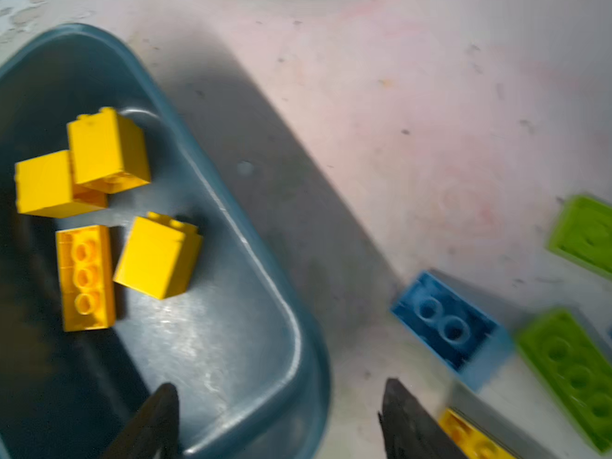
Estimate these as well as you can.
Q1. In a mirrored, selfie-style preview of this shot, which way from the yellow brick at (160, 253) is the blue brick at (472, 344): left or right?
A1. left

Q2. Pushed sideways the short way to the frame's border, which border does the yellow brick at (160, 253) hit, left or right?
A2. left

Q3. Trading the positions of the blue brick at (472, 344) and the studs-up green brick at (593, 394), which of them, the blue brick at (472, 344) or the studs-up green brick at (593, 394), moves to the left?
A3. the studs-up green brick

